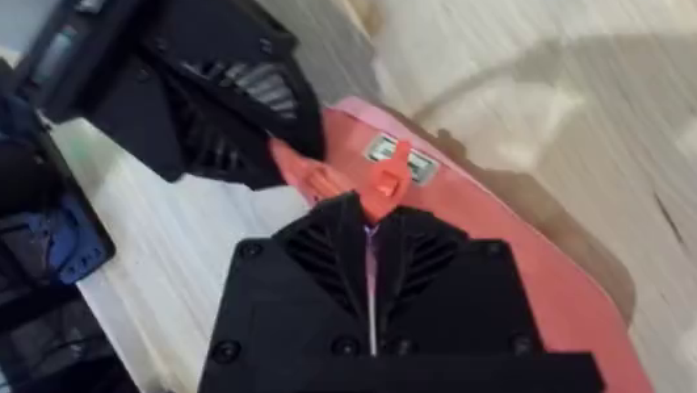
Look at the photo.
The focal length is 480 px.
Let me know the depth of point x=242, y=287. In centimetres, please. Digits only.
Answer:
15.3
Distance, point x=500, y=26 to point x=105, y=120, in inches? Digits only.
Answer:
8.1
